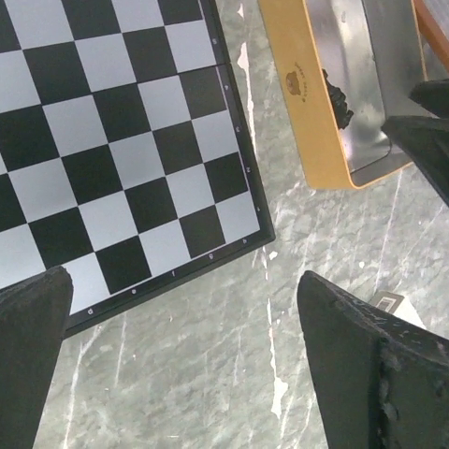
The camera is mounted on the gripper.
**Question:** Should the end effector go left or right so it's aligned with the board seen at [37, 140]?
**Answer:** left

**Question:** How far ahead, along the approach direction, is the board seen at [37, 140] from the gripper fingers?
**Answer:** 112 millimeters

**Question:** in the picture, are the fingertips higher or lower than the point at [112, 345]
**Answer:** higher

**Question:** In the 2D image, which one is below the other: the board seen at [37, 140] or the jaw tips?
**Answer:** the jaw tips

